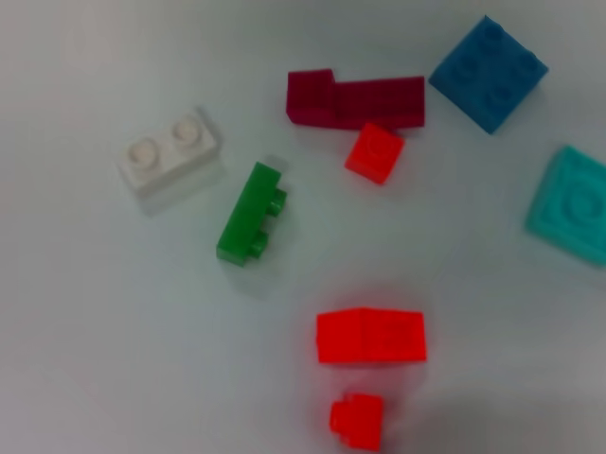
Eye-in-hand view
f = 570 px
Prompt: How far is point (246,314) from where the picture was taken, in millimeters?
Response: 190 millimeters

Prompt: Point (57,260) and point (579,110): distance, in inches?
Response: 7.8 inches

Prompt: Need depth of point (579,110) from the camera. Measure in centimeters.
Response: 22.3 centimeters

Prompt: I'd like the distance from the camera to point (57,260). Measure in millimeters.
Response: 187 millimeters

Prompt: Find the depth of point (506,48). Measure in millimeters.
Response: 213 millimeters

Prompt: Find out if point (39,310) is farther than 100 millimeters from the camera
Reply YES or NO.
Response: YES

